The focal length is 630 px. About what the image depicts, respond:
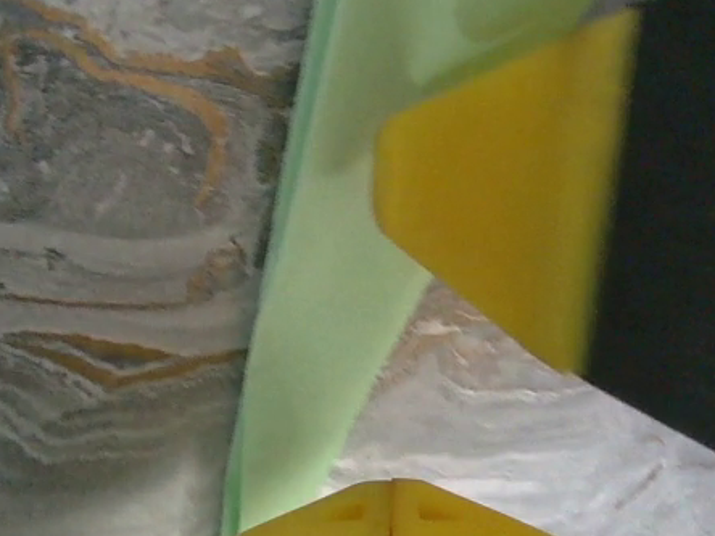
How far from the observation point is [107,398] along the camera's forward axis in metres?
0.088

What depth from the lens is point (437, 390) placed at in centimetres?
12.7

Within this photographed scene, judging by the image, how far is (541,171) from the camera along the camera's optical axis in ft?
0.207

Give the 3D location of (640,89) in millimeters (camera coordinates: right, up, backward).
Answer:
(26, 16, -56)

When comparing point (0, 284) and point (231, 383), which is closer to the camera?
point (0, 284)

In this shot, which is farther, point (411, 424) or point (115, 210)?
point (411, 424)

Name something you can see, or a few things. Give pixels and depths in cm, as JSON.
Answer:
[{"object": "table", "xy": [50, 214], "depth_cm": 7.9}]

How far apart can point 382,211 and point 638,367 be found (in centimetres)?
4.0

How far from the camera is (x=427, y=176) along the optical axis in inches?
3.07

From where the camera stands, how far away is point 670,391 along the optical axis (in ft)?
0.191

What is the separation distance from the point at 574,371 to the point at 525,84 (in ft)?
0.097

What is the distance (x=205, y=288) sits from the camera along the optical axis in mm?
93

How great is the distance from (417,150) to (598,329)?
3.2 cm

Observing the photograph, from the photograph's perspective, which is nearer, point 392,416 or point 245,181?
point 245,181

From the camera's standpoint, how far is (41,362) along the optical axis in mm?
82

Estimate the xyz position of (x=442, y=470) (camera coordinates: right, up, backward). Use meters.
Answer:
(0.018, -0.043, -0.134)

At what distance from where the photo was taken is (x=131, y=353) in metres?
0.089
